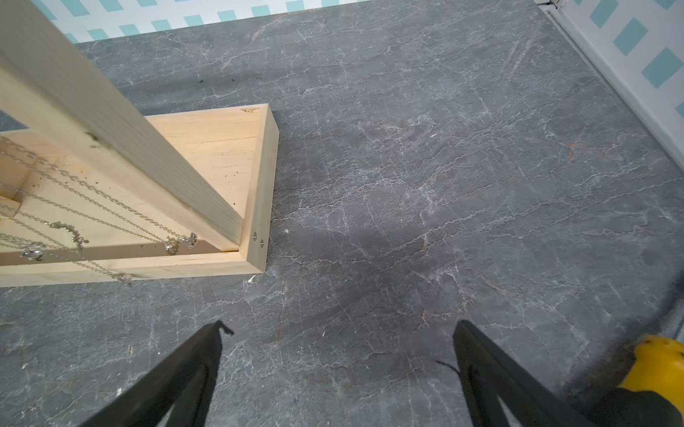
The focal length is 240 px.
What lateral and vertical jog brings the TCP onto the line toward the jewelry display stand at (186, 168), in centimetres?
7.9 left and 4.9 up

Along the direction of approach, how far does the jewelry display stand lie ahead of the tips, in centimetres?
5.6

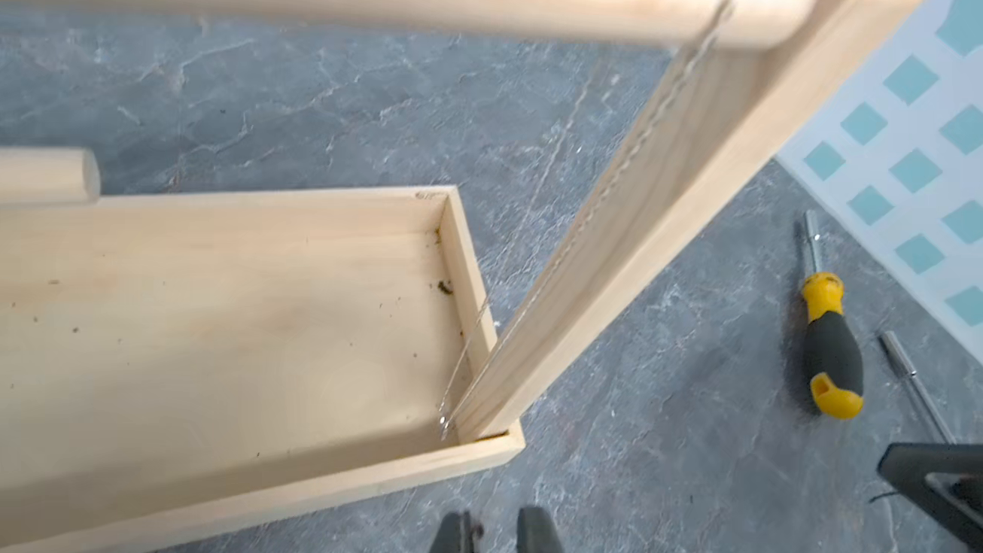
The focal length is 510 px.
Along the direction of approach, how far does the yellow-handled screwdriver lie ahead of the tips, in centimetres?
21.6

